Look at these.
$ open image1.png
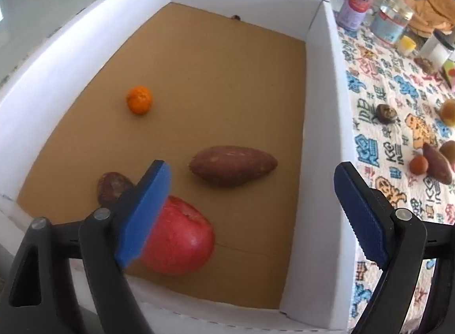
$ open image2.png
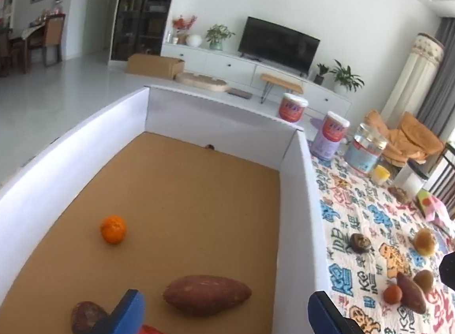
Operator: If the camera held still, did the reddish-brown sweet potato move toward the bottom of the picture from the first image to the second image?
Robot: yes
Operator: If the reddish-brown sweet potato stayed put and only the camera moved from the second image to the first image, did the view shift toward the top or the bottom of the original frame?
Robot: the bottom
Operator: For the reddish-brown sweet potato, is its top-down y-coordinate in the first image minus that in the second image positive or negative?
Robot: negative
